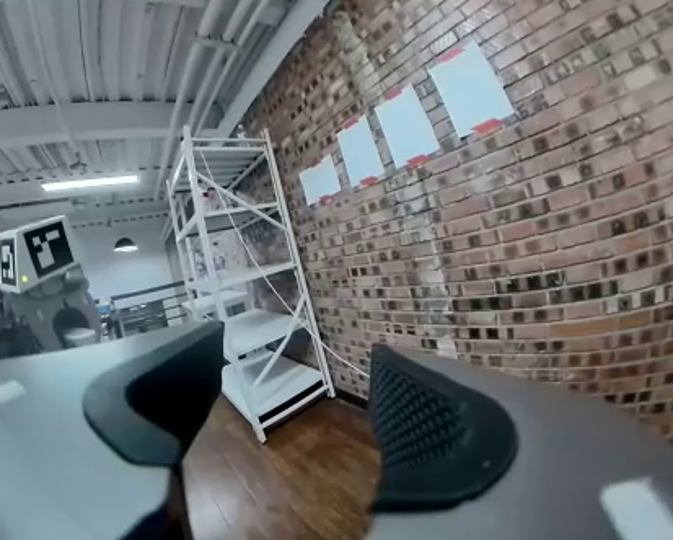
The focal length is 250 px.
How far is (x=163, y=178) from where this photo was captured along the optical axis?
2877 mm

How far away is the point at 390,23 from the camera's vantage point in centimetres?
72.3

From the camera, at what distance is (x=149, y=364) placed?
0.179 feet

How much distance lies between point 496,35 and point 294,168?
125.2cm

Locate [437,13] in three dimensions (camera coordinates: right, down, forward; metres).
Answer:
(0.440, -0.911, 0.600)

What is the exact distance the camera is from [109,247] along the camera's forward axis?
347.1 centimetres

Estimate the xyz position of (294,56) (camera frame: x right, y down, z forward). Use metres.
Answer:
(-0.218, -1.292, 1.129)

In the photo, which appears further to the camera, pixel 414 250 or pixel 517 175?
pixel 414 250

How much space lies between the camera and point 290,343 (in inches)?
80.33

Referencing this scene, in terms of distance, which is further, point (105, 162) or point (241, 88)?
point (105, 162)

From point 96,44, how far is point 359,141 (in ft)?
6.977

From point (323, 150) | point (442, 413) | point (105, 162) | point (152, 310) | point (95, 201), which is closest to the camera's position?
point (442, 413)

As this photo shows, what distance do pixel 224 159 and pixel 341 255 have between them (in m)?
1.051

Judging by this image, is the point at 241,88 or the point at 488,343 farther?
the point at 241,88

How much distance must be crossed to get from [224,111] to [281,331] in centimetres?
228.1

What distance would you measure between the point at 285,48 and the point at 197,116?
119.6 cm

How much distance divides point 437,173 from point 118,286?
17.229ft

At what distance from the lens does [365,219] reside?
46.52 inches

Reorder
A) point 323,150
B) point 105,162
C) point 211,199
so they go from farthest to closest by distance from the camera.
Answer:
point 105,162 > point 211,199 > point 323,150

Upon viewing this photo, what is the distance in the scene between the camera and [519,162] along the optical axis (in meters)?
0.675

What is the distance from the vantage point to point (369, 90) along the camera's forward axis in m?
0.926

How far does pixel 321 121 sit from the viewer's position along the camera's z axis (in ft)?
3.842

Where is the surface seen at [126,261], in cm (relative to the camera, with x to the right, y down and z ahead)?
(-395.6, 5.5, 373.1)
